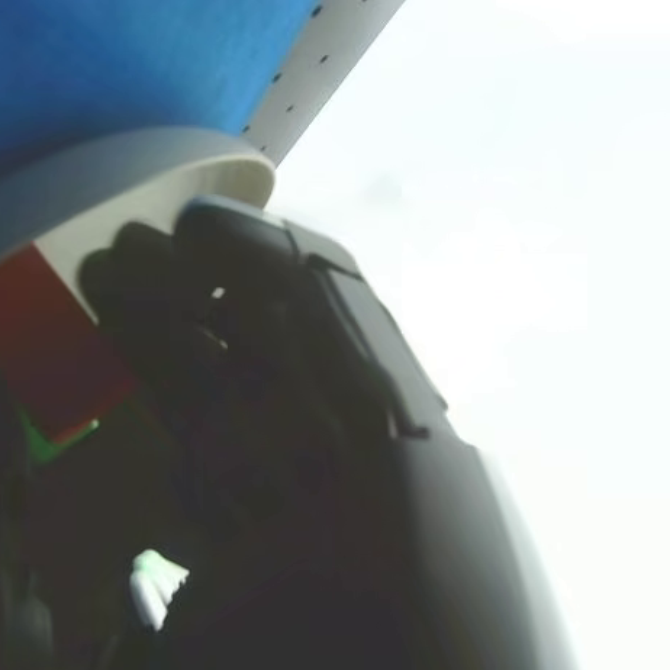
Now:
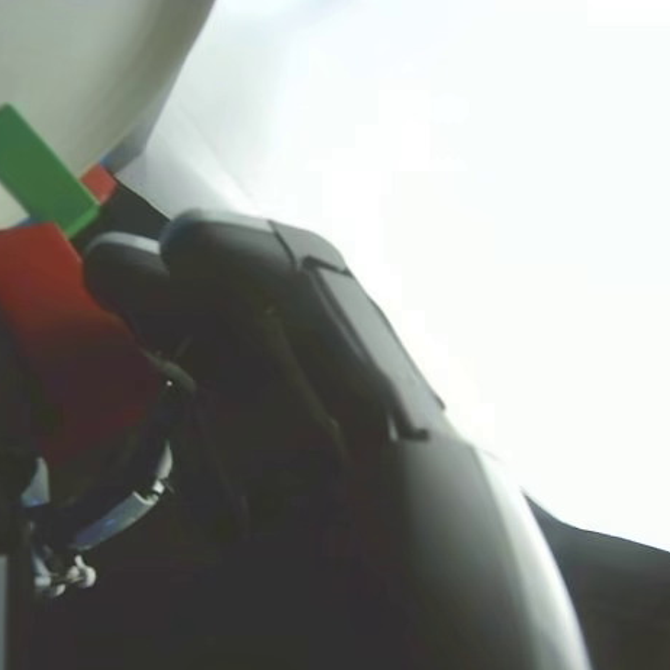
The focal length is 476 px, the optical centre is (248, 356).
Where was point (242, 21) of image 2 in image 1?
[286, 206]
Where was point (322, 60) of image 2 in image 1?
[366, 252]
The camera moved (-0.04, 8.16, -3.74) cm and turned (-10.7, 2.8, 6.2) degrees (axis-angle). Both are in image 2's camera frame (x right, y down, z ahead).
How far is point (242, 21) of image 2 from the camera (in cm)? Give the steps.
Match in image 1: (286, 206)
Lens distortion: small
Without the rotation = (286, 206) rotated by (10.7, -2.8, -6.2) degrees = (242, 99)
Disparity in y = 99 - 21 = 78 px
Pixels from centre = 99 - 356 = -257 px
Depth = (focal length * move down - pixels from centre * move ahead) / disparity = (476 * 8.16 - (-257) * (-3.74)) / 78 = (3884.16 - 961.18) / 78 = 2922.98 / 78 = 37.5 cm
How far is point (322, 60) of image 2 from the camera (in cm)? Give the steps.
Match in image 1: (366, 252)
Lens distortion: small
Without the rotation = (366, 252) rotated by (10.7, -2.8, -6.2) degrees = (331, 144)
Disparity in y = 144 - 60 = 84 px
Pixels from centre = 144 - 356 = -212 px
Depth = (focal length * move down - pixels from centre * move ahead) / disparity = (476 * 8.16 - (-212) * (-3.74)) / 84 = (3884.16 - 792.88) / 84 = 3091.28 / 84 = 36.8 cm
